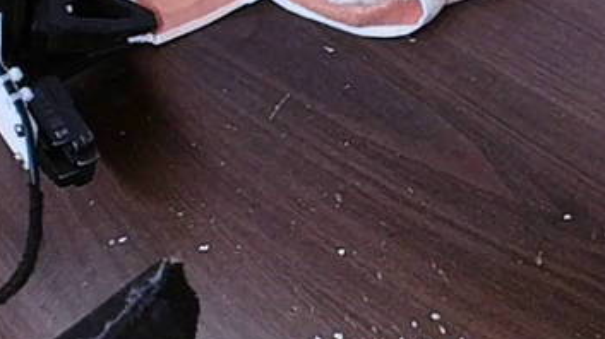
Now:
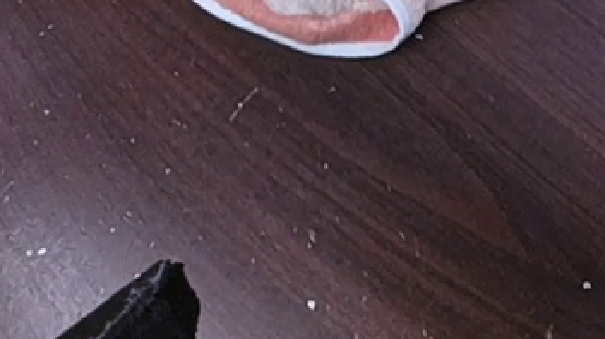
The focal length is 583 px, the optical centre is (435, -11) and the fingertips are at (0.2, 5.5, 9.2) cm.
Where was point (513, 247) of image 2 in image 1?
[501, 191]
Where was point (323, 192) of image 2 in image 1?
[345, 164]
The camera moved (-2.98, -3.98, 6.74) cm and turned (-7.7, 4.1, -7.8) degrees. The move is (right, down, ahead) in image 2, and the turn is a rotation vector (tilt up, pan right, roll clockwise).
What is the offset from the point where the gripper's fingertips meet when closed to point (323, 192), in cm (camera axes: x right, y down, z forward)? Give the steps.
Same point in image 1: (345, 164)
Lens distortion: large, but it has little effect on this depth
With the camera's turn undone = (345, 164) rotated by (7.7, -4.1, 7.8) degrees = (288, 67)
Parallax in y = 67 − 192 = -125 px
Pixels from centre = 67 − (-11) = 78 px
Depth = (focal length × move down − pixels from centre × move ahead) ÷ parallax = (583 × (-3.98) − 78 × 6.74) ÷ (-125) = (-2320.34 − 525.72) ÷ (-125) = -2846.06 ÷ (-125) = 22.8 cm
Right of the camera ≈ -4.6 cm
Down from the camera ≈ 8.4 cm
Offset = (right, down, depth) − fingertips = (-4.6, 8.4, 22.8) − (0.2, 5.5, 9.2) = (-4.8, 2.9, 13.6) cm
If I closed now, would that point be between the fingertips? no
